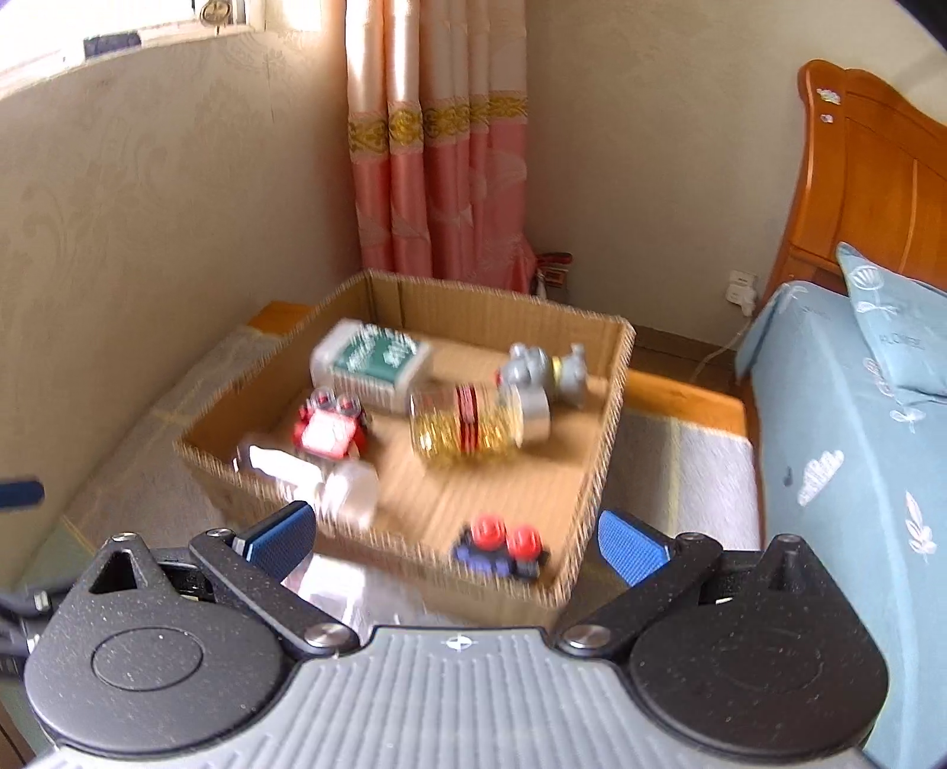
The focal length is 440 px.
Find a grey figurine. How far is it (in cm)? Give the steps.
Position in the image: (531, 367)
Edges: (510, 358), (586, 377)
Apparent size = √((586 − 510)² + (377 − 358)²) = 78 px
Real size ≈ 6.1 cm
Distance = focal length × real size / apparent size = 440 × 6.1 / 78 = 34.4 cm
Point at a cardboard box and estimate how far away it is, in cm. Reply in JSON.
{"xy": [550, 484], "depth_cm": 29.8}
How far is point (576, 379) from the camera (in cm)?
32.5
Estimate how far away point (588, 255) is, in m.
1.220
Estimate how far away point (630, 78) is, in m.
0.831
